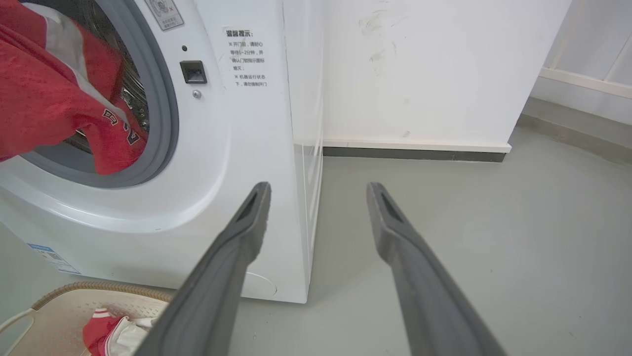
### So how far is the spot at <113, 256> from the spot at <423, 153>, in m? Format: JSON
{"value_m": 0.967}

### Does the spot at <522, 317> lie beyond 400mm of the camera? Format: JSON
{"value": true}

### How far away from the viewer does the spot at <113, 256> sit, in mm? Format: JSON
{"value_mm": 465}

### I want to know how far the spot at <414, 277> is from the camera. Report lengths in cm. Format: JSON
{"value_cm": 6.8}

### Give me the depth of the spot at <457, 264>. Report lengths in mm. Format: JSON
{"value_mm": 590}

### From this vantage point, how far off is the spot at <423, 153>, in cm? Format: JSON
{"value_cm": 92.7}

